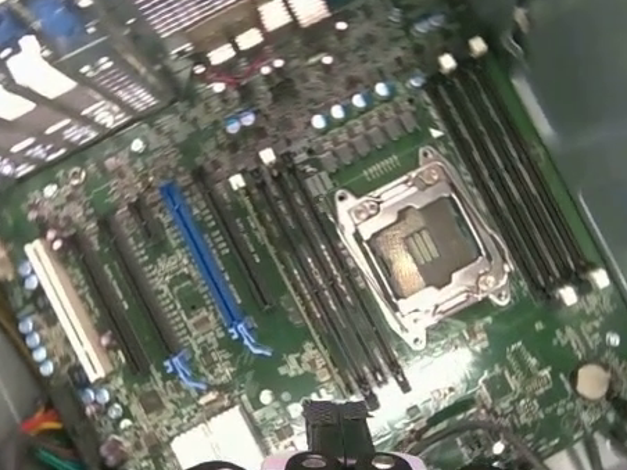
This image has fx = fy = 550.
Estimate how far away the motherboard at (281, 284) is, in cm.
31.4
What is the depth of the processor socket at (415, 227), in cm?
31.7
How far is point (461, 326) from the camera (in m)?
0.316
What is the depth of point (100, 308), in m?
0.316
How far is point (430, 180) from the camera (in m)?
0.314
